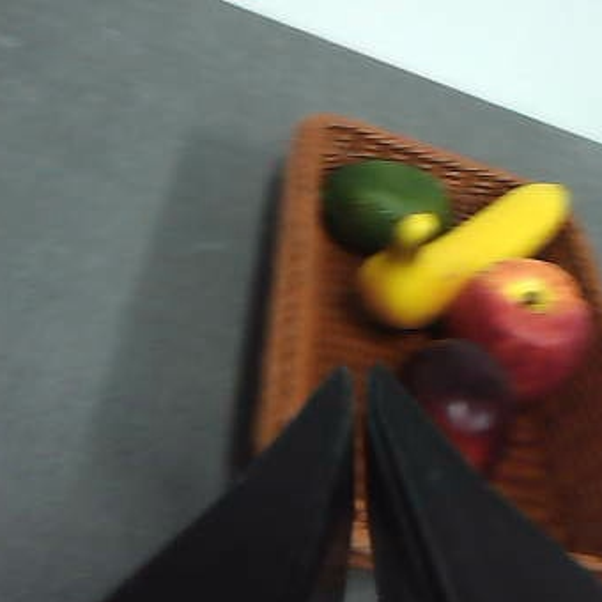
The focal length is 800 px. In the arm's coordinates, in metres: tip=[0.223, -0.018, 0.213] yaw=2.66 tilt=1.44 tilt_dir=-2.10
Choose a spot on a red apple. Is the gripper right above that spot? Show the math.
Red apple: at (524, 323)
Going straight down, the gripper lands: below the image
Offset right in the image ~ 0.127 m
Offset up in the image ~ 0.217 m
Image right, in the arm's axes = (cos(yaw), sin(yaw)) = (cos(2.66), sin(2.66)) = (-0.886, 0.463)
Image up, in the arm's axes = (-sin(yaw), cos(yaw)) = (-0.463, -0.886)
Move = offset right * image right + offset up * image up = 0.127 * (-0.886, 0.463) + 0.217 * (-0.463, -0.886) = (-0.213, -0.133) m
Goal = tip + move = (0.223, -0.018) + (-0.213, -0.133) = (0.010, -0.151) m
Length of the move = sqrt((-0.213)**2 + (-0.133)**2) = 0.251 m
Lined up (within 0.02 m)? 0.251 >= 0.02, so no
